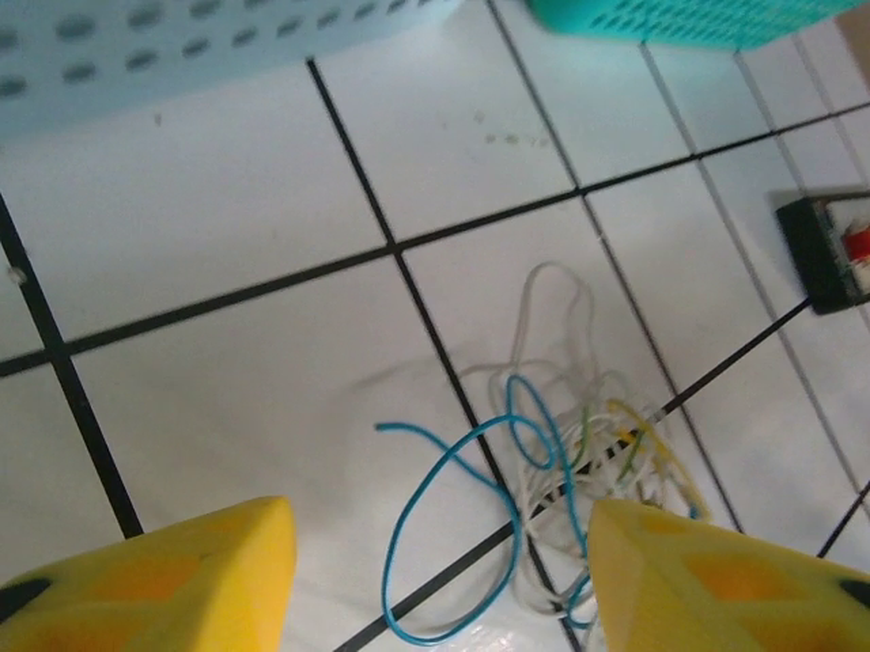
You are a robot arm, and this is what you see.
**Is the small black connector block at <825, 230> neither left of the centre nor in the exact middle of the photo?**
yes

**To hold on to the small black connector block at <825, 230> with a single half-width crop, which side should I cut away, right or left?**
left

